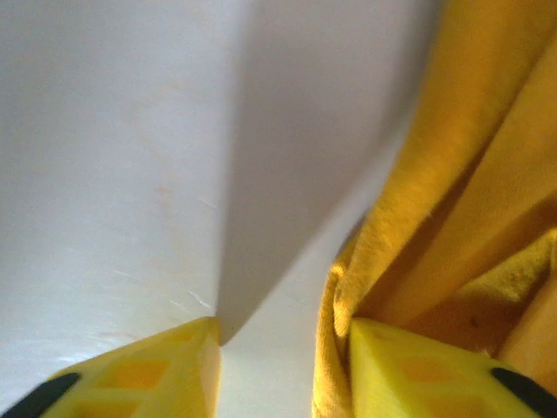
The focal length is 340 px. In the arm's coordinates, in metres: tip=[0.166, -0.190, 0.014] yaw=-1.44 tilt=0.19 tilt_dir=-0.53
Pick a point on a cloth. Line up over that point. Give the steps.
Cloth: at (449, 259)
Spot straight below the gripper: (283, 330)
Gap right in the picture ≈ 0.040 m
Gap up in the picture ≈ 0.024 m
Picture right, in the arm's axes = (cos(yaw), sin(yaw)) = (cos(-1.44), sin(-1.44)) = (0.130, -0.991)
Picture up, in the arm's axes = (-sin(yaw), cos(yaw)) = (0.991, 0.130)
Move = gap right · picture right + gap up · picture up = 0.040 · (0.130, -0.991) + 0.024 · (0.991, 0.130) = (0.029, -0.037) m
Goal = tip + move = (0.166, -0.190) + (0.029, -0.037) = (0.195, -0.227) m
Length of the move = √(0.029² + (-0.037)²) = 0.047 m
Lined up already (within 0.02 m)? 0.047 ≥ 0.02, so no
